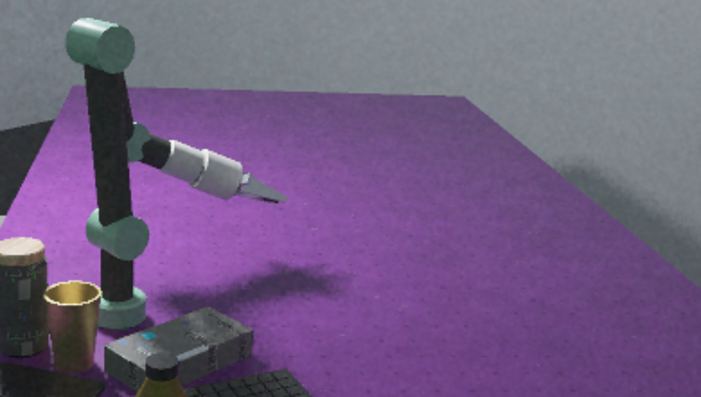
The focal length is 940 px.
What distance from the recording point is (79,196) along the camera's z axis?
169.9 centimetres

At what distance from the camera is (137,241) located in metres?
1.205

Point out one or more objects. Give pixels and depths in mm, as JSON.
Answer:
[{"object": "cup", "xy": [72, 324], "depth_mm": 1082}, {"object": "phone", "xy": [36, 387], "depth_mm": 1059}]

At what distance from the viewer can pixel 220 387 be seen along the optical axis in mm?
1080

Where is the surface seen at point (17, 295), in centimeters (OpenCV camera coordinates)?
(-40.1, 11.7, 109.9)

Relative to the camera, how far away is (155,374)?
33.00 inches

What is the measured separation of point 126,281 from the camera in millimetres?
1221

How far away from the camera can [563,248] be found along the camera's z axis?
1.640 meters

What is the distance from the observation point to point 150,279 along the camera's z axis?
1.383m

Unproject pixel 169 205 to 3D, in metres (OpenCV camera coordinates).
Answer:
(-0.330, 0.014, 1.691)

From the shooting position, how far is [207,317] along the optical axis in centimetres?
120.2
